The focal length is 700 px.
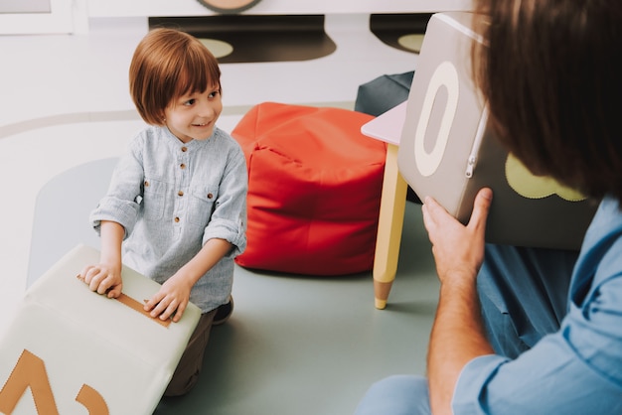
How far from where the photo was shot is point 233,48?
3418 mm

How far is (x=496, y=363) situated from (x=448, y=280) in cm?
23

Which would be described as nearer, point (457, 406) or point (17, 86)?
point (457, 406)

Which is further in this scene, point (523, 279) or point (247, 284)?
point (247, 284)

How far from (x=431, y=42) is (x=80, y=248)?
80 cm

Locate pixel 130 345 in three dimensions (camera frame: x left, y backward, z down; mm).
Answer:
(329, -1278, 252)

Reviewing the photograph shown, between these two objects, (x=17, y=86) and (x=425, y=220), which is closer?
(x=425, y=220)

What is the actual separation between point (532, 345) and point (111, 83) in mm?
2206

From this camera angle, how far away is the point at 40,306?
128 cm

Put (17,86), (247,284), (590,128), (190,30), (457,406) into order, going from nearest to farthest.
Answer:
(590,128) → (457,406) → (247,284) → (17,86) → (190,30)

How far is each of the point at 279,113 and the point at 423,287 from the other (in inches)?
25.9

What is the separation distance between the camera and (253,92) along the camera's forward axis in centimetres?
294

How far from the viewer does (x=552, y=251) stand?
1309 mm

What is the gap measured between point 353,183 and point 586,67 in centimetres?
112

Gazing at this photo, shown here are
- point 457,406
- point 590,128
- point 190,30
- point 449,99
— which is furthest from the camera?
point 190,30

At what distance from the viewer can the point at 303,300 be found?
6.07 feet

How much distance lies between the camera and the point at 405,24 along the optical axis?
3963 millimetres

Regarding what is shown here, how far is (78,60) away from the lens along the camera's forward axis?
314 centimetres

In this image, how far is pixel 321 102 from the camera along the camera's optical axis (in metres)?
2.88

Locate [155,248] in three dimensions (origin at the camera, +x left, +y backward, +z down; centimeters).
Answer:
(34, -152, 9)

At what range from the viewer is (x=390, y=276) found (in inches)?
70.0

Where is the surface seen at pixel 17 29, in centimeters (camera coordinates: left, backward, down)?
(140, -335, -85)

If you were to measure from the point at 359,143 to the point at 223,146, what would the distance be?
22.9 inches
